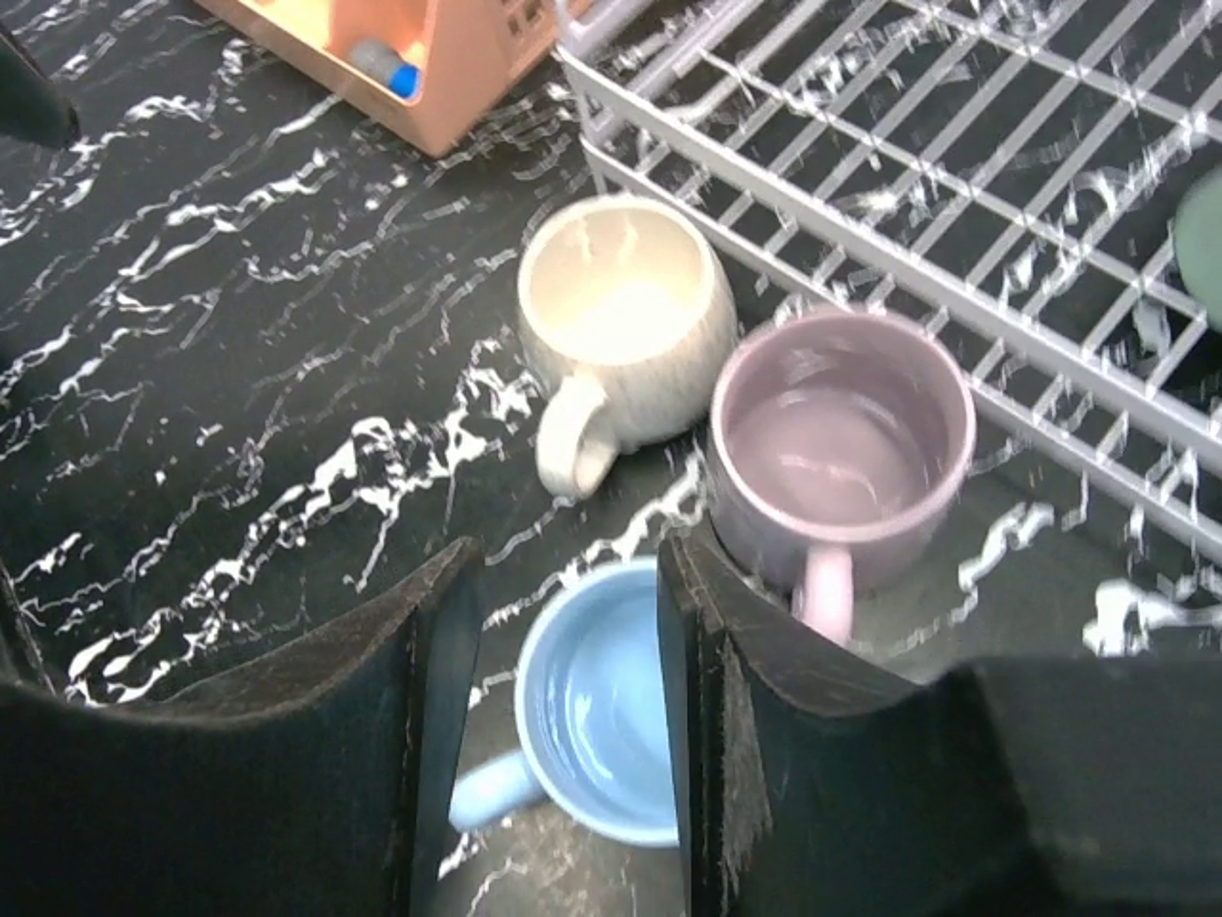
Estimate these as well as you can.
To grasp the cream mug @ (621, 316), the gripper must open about 88 millimeters.
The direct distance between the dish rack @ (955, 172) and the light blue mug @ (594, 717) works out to 328 millimeters.
